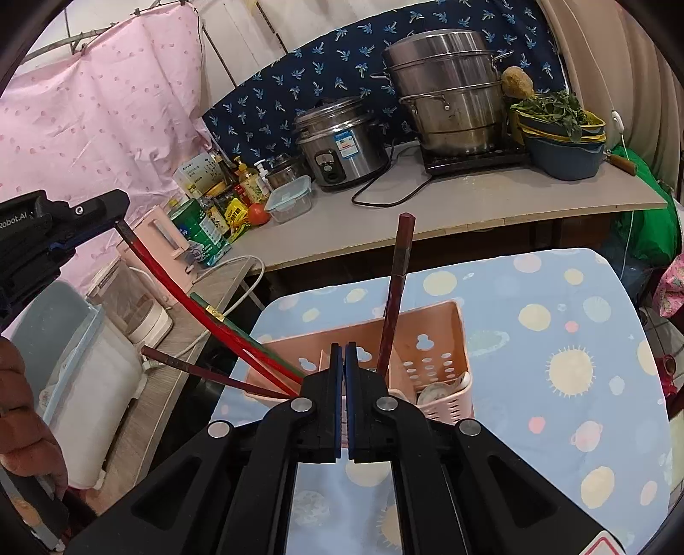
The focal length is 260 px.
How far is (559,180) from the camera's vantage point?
41.1 centimetres

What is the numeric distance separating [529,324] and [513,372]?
2.94 inches

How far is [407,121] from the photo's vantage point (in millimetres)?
846

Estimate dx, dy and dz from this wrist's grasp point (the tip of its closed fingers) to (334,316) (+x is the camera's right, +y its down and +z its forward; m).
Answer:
(-0.017, 0.015, 0.324)

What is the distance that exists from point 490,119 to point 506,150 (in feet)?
0.29

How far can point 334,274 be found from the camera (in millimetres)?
646

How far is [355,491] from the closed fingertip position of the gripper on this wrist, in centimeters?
21.3

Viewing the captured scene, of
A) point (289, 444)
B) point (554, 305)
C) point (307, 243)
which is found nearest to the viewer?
point (289, 444)

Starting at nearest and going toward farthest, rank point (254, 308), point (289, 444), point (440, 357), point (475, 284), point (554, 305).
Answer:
1. point (289, 444)
2. point (440, 357)
3. point (554, 305)
4. point (475, 284)
5. point (254, 308)

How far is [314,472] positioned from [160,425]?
0.956 ft

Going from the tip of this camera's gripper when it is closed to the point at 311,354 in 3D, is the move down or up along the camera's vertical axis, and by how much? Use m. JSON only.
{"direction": "down", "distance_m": 0.029}

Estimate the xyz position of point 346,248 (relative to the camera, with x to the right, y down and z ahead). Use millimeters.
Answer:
(4, -78, 530)

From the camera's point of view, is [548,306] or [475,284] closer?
[548,306]

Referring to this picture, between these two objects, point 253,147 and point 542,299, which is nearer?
point 542,299

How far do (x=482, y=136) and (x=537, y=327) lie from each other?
0.47 m

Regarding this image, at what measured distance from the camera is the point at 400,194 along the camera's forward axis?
0.61 m

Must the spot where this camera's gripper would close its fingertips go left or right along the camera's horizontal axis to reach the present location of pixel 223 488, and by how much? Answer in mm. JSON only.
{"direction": "left", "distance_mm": 33}

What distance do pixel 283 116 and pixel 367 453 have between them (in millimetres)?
1129

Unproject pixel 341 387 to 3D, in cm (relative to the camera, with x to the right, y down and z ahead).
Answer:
(-0.1, 3.7, 9.4)

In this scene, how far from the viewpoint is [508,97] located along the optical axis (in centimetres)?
49.3

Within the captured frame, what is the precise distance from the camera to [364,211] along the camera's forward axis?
610 mm

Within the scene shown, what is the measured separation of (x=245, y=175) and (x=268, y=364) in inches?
34.60

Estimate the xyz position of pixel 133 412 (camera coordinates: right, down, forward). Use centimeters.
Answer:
(-43.5, 25.9, 37.0)

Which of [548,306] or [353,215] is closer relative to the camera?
[548,306]

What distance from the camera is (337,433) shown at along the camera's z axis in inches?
2.80

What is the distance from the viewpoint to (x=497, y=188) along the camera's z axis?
47.6 centimetres

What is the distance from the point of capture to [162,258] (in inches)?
23.04
